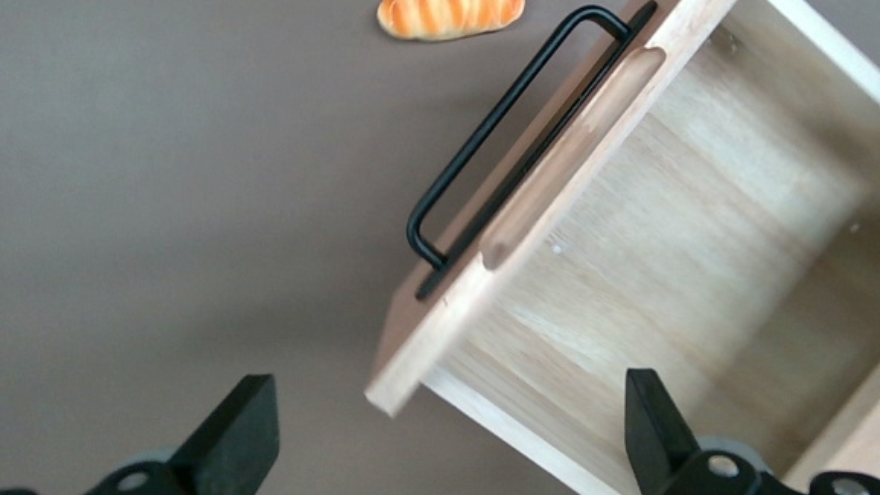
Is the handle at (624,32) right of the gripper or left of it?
right
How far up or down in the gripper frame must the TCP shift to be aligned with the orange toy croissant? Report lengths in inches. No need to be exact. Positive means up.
+5
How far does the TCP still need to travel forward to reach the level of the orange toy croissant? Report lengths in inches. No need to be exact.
15
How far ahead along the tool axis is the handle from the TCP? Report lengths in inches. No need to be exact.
7
